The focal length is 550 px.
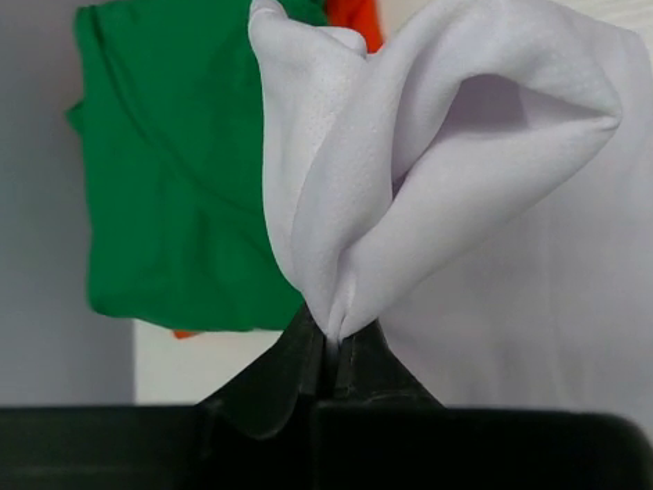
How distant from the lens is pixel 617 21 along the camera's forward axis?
0.825 ft

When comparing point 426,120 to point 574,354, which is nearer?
point 426,120

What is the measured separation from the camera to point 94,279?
387 mm

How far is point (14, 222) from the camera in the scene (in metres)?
0.401

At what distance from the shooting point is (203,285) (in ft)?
1.136

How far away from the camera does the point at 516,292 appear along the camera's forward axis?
0.849 ft

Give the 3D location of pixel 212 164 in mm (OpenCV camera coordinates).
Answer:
(-68, -48, 332)

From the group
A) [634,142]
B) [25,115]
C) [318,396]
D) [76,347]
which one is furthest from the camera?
[76,347]

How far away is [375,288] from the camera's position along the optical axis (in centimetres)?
12.2

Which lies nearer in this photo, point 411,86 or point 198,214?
point 411,86

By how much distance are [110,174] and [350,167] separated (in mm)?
307

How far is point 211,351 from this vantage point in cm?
39.4

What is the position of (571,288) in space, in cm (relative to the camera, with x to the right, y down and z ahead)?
(11.7, 2.1, 25.2)

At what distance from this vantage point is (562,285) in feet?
0.832

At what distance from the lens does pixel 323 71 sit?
0.420 ft

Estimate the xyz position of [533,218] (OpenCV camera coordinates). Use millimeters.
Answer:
(99, -13, 254)

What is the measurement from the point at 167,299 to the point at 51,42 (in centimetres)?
22.3

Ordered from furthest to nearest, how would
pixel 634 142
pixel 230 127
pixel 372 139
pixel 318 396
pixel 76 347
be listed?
pixel 76 347, pixel 230 127, pixel 634 142, pixel 372 139, pixel 318 396

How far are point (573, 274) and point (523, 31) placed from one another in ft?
0.550

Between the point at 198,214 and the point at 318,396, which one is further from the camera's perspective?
the point at 198,214

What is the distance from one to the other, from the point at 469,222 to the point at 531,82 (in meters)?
0.035

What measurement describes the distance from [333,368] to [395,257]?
0.034 m

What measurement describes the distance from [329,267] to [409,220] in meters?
0.021
